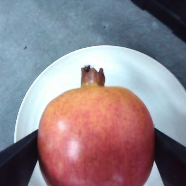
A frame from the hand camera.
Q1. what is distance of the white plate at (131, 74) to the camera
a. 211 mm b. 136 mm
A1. a

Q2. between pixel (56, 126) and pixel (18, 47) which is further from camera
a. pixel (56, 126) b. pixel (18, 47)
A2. b

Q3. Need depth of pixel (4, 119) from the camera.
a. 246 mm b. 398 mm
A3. a

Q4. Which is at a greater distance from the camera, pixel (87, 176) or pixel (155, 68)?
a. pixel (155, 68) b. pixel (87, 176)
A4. a

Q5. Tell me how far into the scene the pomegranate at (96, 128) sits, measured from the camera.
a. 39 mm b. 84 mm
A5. b

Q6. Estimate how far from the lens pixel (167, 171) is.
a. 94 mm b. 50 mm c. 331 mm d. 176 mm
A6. a

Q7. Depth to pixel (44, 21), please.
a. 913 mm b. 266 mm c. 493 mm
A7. b

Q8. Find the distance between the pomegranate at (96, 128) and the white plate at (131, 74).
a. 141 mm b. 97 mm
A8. a

